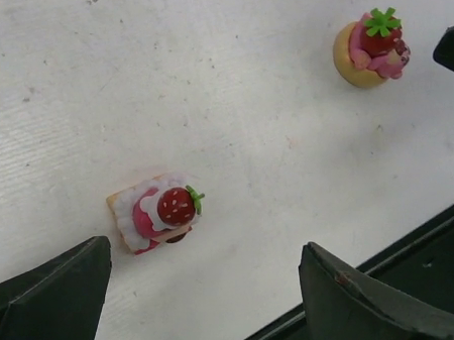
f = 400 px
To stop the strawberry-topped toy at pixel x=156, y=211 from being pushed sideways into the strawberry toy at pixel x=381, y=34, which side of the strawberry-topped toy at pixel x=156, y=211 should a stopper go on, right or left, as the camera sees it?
right

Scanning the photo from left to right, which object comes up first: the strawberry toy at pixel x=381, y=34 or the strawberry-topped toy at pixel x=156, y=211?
the strawberry-topped toy

